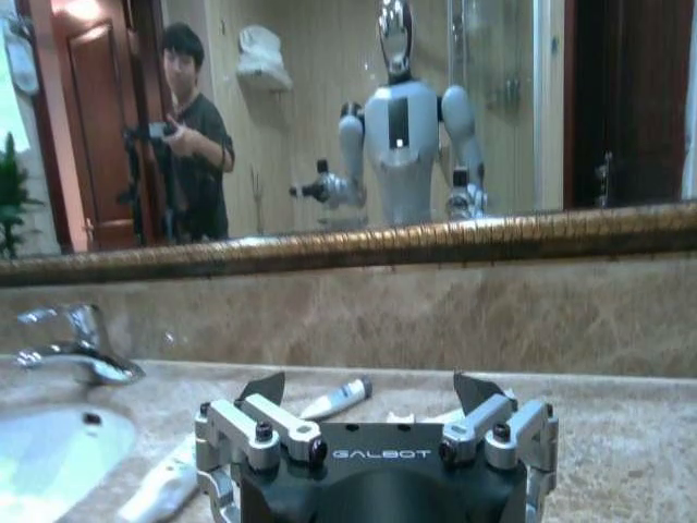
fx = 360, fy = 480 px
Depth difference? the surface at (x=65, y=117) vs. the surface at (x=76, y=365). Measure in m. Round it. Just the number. 1.58
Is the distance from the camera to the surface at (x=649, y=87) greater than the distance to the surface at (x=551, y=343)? Yes
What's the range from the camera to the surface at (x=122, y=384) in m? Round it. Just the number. 0.65
